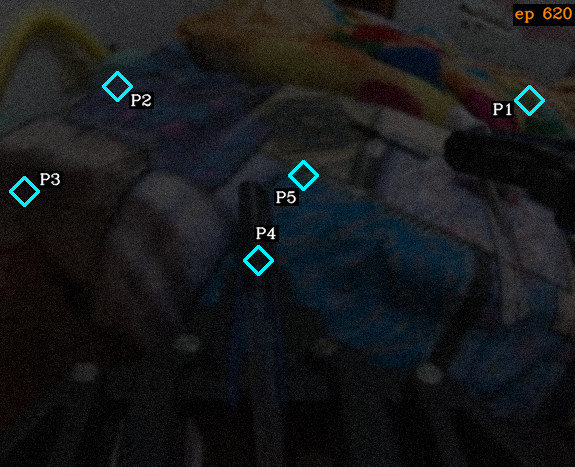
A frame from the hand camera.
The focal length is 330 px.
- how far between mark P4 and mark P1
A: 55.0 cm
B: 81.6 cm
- B
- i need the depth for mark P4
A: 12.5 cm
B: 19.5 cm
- A
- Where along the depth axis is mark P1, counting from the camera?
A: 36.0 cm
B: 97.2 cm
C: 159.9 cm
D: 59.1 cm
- D
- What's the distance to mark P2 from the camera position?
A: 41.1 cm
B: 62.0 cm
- A
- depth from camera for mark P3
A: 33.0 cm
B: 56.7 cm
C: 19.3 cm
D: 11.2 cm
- A
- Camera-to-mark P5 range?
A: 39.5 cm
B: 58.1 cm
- A
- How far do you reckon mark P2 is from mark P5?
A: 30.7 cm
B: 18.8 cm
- A
